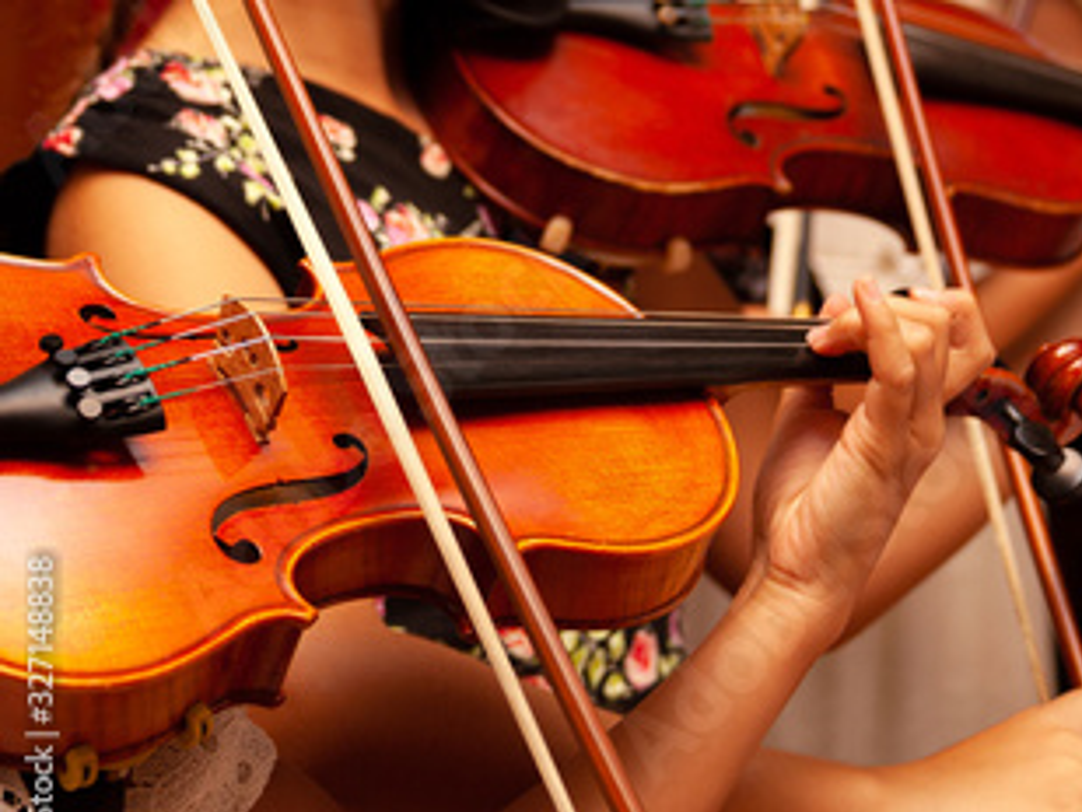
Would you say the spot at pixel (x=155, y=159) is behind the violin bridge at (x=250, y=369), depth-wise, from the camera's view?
Yes.
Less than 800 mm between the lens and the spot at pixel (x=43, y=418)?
Yes.
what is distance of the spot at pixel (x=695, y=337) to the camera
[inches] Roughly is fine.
The depth is 28 in.
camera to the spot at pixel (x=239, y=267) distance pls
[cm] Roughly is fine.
Depth: 75 cm.
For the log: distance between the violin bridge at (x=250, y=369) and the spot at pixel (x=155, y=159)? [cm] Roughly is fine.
Close to 14 cm.
